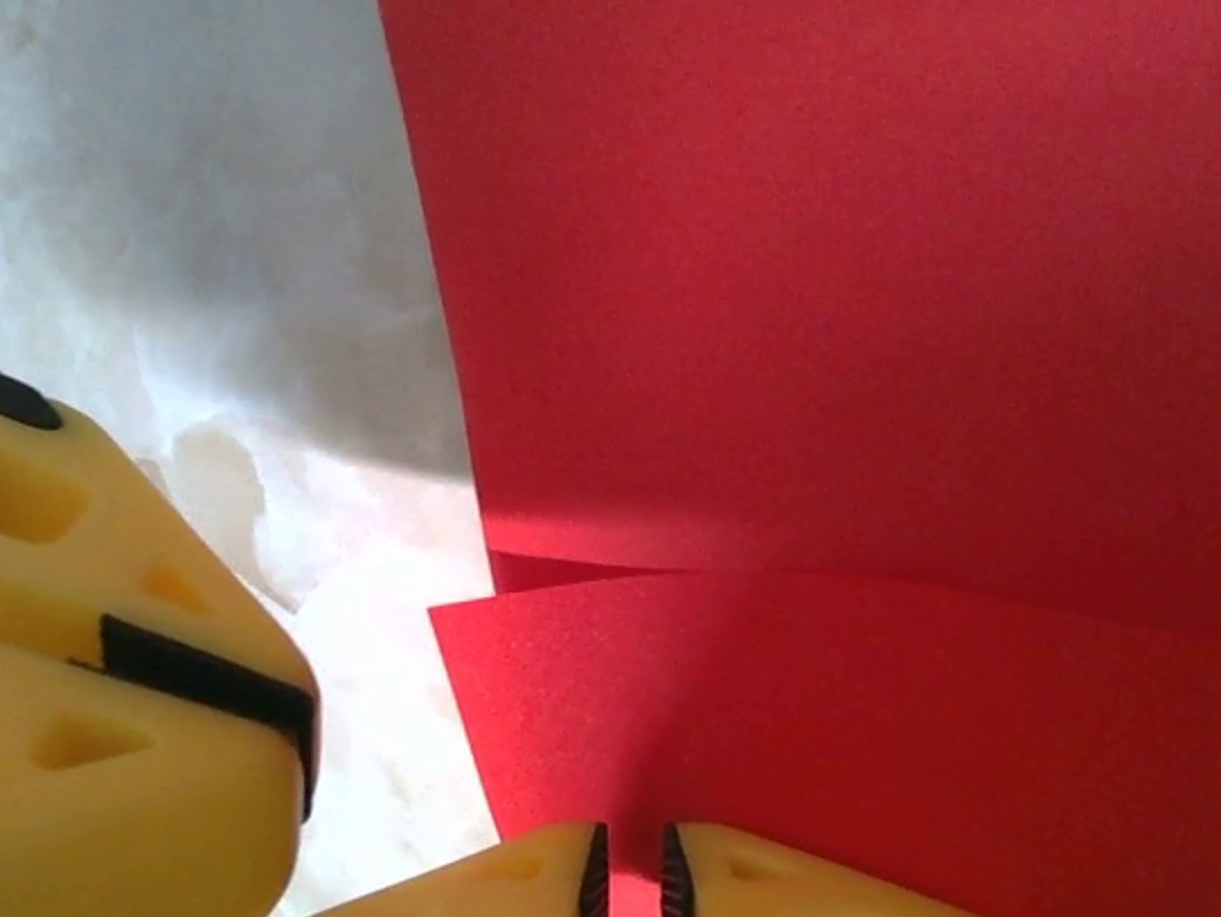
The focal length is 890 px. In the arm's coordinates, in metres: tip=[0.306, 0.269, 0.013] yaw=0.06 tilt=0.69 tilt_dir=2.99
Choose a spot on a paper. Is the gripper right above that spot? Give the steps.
Paper: pixel (884, 318)
Going straight down, the gripper lands at: (641, 865)
Error right in the image ≈ 0.022 m
Error up in the image ≈ 0.058 m
Image right, in the arm's axes = (cos(yaw), sin(yaw)) = (cos(0.06), sin(0.06)) = (0.998, 0.060)
Image up, in the arm's axes = (-sin(yaw), cos(yaw)) = (-0.060, 0.998)
Move = error right · image right + error up · image up = 0.022 · (0.998, 0.060) + 0.058 · (-0.060, 0.998) = (0.018, 0.059) m
Goal = tip + move = (0.306, 0.269) + (0.018, 0.059) = (0.324, 0.328) m
Distance to move = √(0.018² + 0.059²) = 0.062 m
Lined up (within 0.02 m)? 0.062 ≥ 0.02, so no
